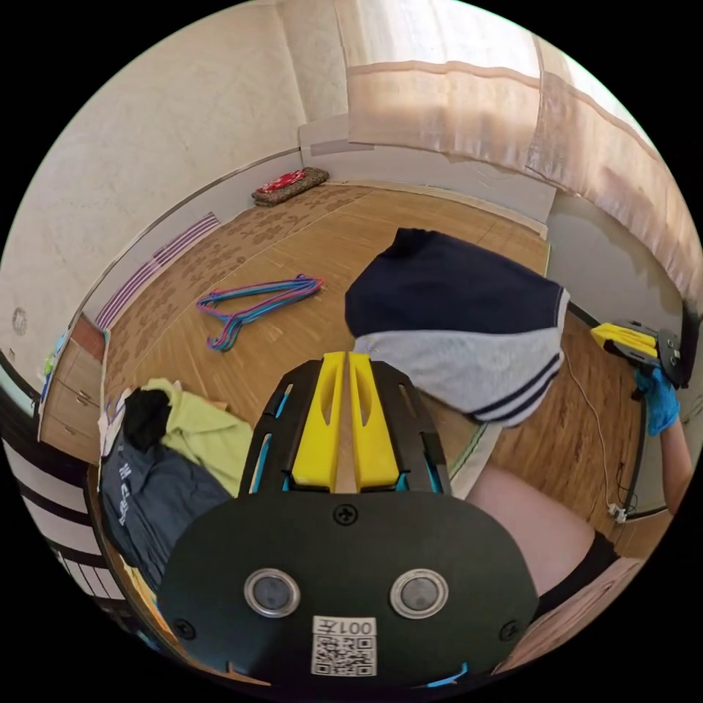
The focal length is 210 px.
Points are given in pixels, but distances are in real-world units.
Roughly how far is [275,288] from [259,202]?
4.180ft

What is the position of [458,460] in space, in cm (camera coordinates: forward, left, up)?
(26.2, -15.4, -15.6)

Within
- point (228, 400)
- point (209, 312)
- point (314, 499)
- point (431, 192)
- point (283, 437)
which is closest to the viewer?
point (314, 499)

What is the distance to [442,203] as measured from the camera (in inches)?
31.89

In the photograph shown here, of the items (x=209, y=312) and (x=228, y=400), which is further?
(x=209, y=312)

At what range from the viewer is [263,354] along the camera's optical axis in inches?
18.22

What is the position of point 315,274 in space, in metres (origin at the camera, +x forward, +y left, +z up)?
(0.603, 0.123, 0.253)

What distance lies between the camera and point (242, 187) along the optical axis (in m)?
1.135

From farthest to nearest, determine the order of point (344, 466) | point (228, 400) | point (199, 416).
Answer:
point (228, 400)
point (199, 416)
point (344, 466)

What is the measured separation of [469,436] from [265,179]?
2.040 m

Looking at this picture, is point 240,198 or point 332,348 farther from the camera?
point 240,198

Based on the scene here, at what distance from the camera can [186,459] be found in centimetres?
30.0

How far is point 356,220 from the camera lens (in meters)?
0.782

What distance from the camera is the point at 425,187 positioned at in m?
0.931

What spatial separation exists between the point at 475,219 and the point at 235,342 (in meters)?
1.041

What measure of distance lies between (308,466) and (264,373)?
41.3 centimetres

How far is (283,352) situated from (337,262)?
1.154ft

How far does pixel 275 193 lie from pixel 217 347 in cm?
132.2

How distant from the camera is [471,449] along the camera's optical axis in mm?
269

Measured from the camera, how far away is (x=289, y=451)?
2.67 inches

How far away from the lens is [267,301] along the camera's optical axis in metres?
0.517

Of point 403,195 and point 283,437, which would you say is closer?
point 283,437

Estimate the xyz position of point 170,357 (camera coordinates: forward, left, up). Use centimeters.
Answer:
(52.7, 62.1, -0.6)
